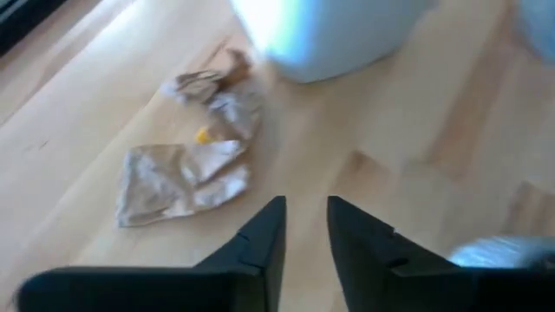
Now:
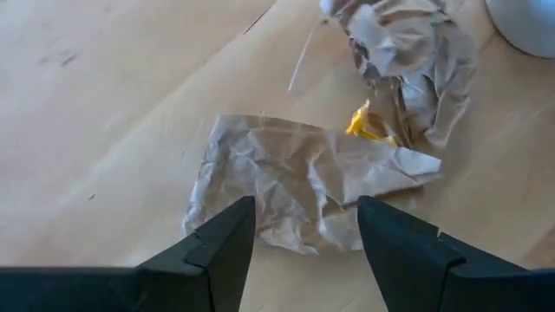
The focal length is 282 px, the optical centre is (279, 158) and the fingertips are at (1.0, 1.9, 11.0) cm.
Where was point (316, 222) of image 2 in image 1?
[193, 197]
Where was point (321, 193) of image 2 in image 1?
[192, 180]
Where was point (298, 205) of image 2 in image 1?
[181, 190]
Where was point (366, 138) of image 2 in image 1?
[207, 143]
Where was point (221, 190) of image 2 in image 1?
[135, 191]
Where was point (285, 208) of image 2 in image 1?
[174, 193]
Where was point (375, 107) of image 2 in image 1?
[212, 127]
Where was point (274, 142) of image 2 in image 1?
[158, 157]
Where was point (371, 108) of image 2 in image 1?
[209, 128]
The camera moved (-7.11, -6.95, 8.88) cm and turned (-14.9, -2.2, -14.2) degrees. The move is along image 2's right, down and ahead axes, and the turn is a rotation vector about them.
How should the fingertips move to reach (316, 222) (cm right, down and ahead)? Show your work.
In image 1: (193, 197)
Lens distortion: small
Without the rotation = (193, 197) rotated by (14.9, 2.2, 14.2) degrees = (206, 103)
Parallax in y = 103 - 222 = -119 px
Pixels from centre = 103 - 158 = -55 px
Depth = (focal length × move down - pixels from centre × move ahead) / parallax = (282 × (-6.95) - (-55) × 8.88) / (-119) = (-1959.9 - (-488.4)) / (-119) = -1471.5 / (-119) = 12.4 cm
Right of the camera = (x - centre x) × depth / focal length = (316 - 279) × 12.4 / 282 = 1.6 cm
Down from the camera = (y - centre y) × depth / focal length = (222 - 158) × 12.4 / 282 = 2.8 cm
From the fingertips = (right, down, depth) - fingertips = (1.6, 2.8, 12.4) - (1.0, 1.9, 11.0) = (0.6, 0.9, 1.4) cm
Between the fingers? maybe
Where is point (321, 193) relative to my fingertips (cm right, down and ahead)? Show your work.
In image 1: (192, 180)
Lens distortion: small
Without the rotation = (192, 180) rotated by (14.9, 2.2, 14.2) degrees = (208, 86)
Parallax in x = 208 - 321 = -113 px
Pixels from centre = 208 - 279 = -71 px
Depth = (focal length × move right - pixels from centre × move ahead) / parallax = (282 × (-7.11) - (-71) × 8.88) / (-113) = (-2005.02 - (-630.48)) / (-113) = -1374.54 / (-113) = 12.2 cm
Right of the camera = (x - centre x) × depth / focal length = (321 - 279) × 12.2 / 282 = 1.8 cm
Down from the camera = (y - centre y) × depth / focal length = (193 - 158) × 12.2 / 282 = 1.5 cm
From the fingertips = (right, down, depth) - fingertips = (1.8, 1.5, 12.2) - (1.0, 1.9, 11.0) = (0.8, -0.4, 1.2) cm
Between the fingers? maybe
